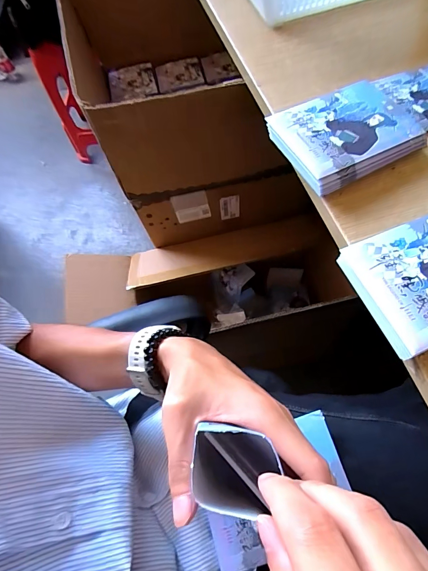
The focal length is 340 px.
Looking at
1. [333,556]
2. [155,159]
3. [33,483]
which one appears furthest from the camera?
[155,159]

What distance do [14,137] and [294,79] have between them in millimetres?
1704

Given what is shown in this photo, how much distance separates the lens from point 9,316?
35.6cm

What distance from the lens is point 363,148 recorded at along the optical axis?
0.338m

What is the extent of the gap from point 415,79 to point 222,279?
0.610 m

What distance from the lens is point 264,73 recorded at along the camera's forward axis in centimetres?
46.7

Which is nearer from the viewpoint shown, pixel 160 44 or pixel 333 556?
pixel 333 556

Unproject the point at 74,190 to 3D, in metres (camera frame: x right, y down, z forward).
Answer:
(-0.587, -0.408, 1.540)

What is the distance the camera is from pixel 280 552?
0.415ft

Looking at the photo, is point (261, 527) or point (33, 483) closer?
point (261, 527)

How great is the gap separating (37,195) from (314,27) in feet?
4.479

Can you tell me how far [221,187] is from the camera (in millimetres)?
715

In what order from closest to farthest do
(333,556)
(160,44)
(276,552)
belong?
(333,556)
(276,552)
(160,44)

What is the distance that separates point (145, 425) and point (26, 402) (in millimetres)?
154

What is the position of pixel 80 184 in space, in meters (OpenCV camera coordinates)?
(-0.567, -0.436, 1.550)

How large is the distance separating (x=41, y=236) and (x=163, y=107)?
1032mm

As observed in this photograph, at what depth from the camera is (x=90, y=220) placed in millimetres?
1404

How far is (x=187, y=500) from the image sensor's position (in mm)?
182

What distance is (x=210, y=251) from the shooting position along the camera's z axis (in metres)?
0.807

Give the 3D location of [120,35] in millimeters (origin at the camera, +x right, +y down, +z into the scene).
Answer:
(-239, -658, 933)

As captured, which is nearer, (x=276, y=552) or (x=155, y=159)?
(x=276, y=552)

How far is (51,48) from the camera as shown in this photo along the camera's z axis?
1.153 meters

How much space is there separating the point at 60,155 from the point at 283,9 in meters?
1.405
